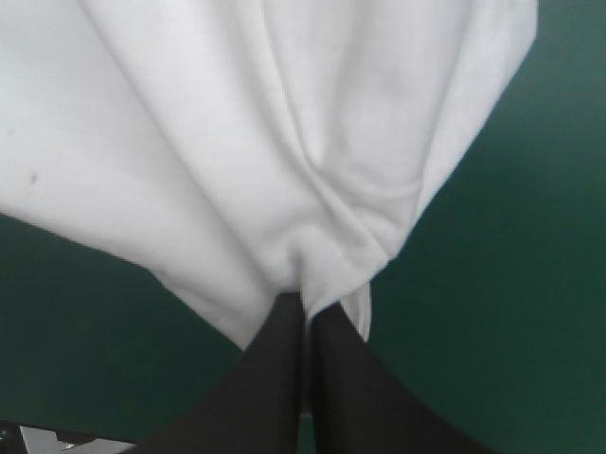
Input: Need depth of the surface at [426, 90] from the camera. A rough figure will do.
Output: 124 millimeters
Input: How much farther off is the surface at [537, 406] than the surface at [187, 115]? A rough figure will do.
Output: 46 millimeters
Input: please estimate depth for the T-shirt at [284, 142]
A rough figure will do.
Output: 130 millimeters
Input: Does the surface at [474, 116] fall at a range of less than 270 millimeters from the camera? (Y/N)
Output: Y
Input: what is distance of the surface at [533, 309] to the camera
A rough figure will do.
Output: 159 millimeters
